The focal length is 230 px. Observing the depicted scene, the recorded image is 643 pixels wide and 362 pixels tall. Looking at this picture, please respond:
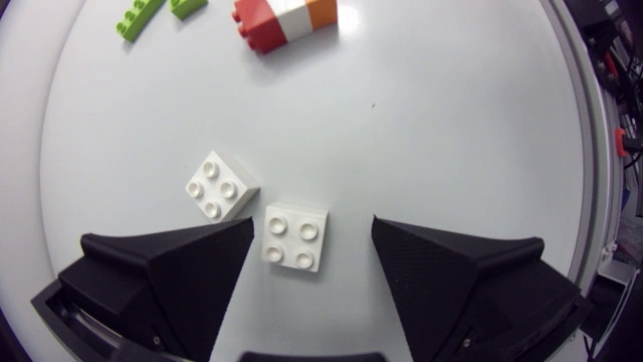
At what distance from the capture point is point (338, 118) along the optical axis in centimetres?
13.1

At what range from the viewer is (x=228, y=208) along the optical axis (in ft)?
0.38

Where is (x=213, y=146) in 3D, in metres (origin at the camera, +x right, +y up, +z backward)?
(-0.064, 0.011, -0.141)

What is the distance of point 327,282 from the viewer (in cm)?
12.7

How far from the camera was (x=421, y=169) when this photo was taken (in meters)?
0.12

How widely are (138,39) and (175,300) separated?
0.25m

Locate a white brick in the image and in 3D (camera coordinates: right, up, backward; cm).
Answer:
(296, 238), at (-0.7, -3.8, -11.0)

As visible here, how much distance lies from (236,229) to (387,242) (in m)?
0.07

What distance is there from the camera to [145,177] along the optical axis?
0.15m

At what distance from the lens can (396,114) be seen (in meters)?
0.13

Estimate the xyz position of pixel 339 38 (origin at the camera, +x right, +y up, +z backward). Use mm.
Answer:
(19, 82, -134)

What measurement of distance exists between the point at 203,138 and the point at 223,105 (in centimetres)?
2.6

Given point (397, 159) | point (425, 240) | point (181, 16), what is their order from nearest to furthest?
1. point (425, 240)
2. point (397, 159)
3. point (181, 16)

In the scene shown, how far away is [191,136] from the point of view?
0.474 feet

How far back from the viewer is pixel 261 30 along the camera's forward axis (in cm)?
11.5

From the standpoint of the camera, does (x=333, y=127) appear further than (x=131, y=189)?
No

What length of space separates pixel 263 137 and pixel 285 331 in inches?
5.31

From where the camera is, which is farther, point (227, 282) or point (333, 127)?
point (333, 127)
